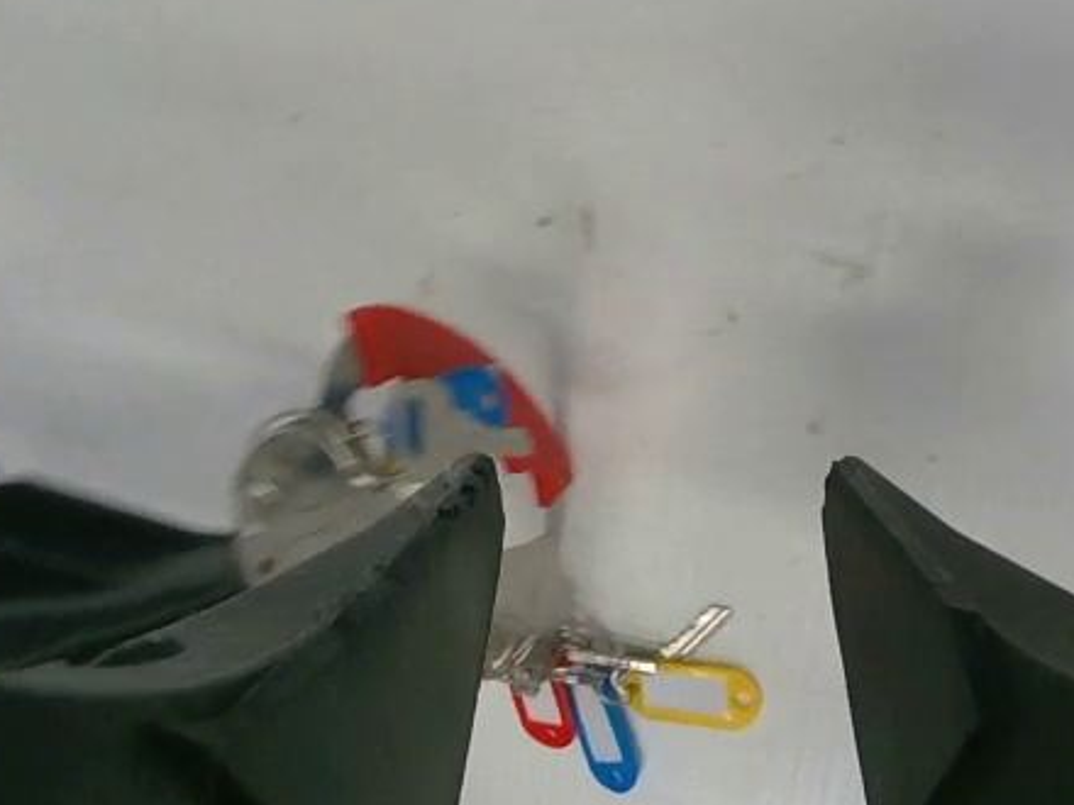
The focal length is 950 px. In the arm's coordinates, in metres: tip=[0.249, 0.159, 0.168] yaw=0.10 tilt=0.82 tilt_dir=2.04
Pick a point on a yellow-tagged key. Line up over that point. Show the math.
Yellow-tagged key: at (687, 691)
Where the gripper would land: (848, 360)
Error right in the image: about -0.053 m
Error up in the image: about -0.116 m
Image right, in the arm's axes = (cos(yaw), sin(yaw)) = (cos(0.10), sin(0.10)) = (0.995, 0.100)
Image up, in the arm's axes = (-sin(yaw), cos(yaw)) = (-0.100, 0.995)
Move = error right * image right + error up * image up = -0.053 * (0.995, 0.100) + (-0.116) * (-0.100, 0.995) = (-0.041, -0.121) m
Target = tip + move = (0.249, 0.159) + (-0.041, -0.121) = (0.208, 0.038) m
Length of the move = sqrt((-0.041)^2 + (-0.121)^2) = 0.128 m
Already lined up (within 0.02 m)? 0.128 >= 0.02, so no
